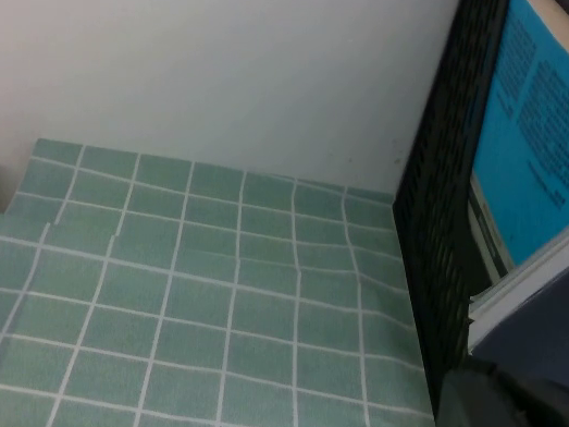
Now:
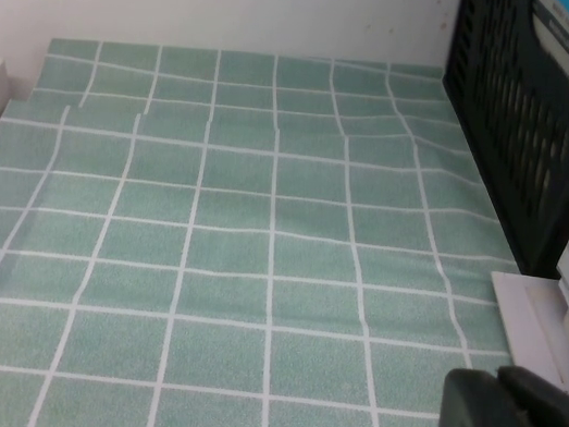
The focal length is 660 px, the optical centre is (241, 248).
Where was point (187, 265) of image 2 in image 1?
[144, 406]
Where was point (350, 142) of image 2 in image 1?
[303, 277]
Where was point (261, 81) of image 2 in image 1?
[229, 196]
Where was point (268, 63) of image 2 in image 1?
[236, 178]
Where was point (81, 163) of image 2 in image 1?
[55, 285]
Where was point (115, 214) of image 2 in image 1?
[83, 344]
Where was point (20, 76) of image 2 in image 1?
[3, 165]
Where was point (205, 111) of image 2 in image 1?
[174, 230]
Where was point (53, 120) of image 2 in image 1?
[33, 238]
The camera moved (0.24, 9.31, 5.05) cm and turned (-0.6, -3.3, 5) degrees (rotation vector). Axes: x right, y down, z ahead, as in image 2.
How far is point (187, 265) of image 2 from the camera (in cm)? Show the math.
Same point in image 1: (144, 406)
Lens distortion: small
With the camera's turn undone = (144, 406) rotated by (0.6, 3.3, -5) degrees = (196, 404)
Shift in y = 404 - 265 = 139 px
Pixels from centre = 404 - 248 = 156 px
Depth = (focal length * move down - pixels from centre * move ahead) / shift = (660 * 9.31 - 156 * 5.05) / 139 = (6144.6 - 787.8) / 139 = 5356.8 / 139 = 38.5 cm
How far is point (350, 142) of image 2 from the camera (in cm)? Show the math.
Same point in image 1: (303, 277)
Lens distortion: small
With the camera's turn undone = (303, 277) rotated by (0.6, 3.3, -5) degrees = (344, 263)
Shift in y = 263 - 142 = 121 px
Pixels from centre = 263 - 248 = 15 px
Depth = (focal length * move down - pixels from centre * move ahead) / shift = (660 * 9.31 - 15 * 5.05) / 121 = (6144.6 - 75.75) / 121 = 6068.85 / 121 = 50.2 cm
